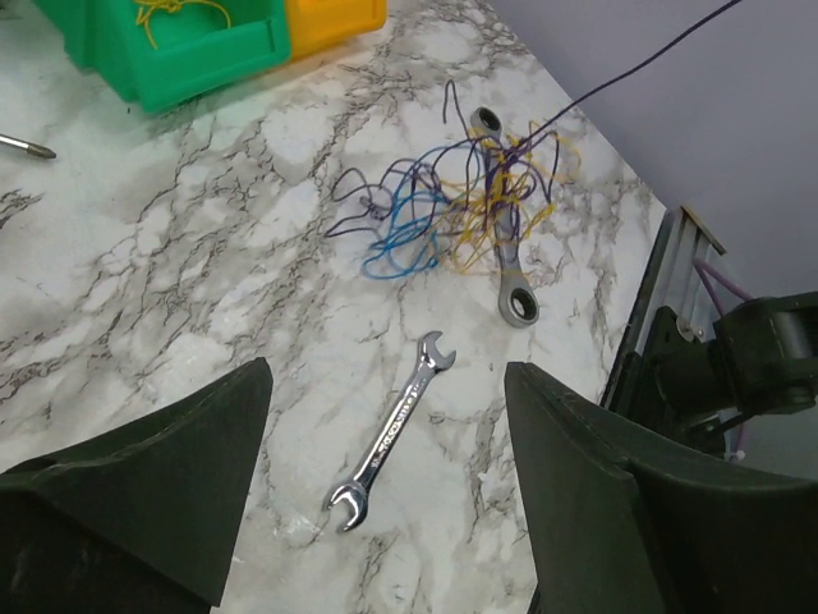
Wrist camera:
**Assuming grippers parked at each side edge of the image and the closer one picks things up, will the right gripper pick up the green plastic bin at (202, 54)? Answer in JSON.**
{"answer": "no"}

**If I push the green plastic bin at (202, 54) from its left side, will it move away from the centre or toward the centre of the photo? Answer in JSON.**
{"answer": "toward the centre"}

